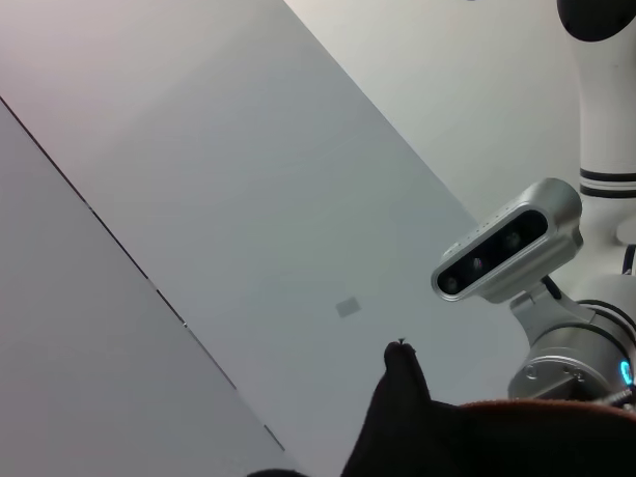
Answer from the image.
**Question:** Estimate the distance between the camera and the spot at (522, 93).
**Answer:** roughly 0.818 meters

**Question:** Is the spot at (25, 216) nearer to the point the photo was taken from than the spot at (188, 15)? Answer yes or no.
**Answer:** yes

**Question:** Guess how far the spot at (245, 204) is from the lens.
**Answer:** roughly 0.885 meters

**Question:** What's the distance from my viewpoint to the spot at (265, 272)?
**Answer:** roughly 0.876 meters

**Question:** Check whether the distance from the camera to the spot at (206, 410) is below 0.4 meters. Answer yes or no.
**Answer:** no

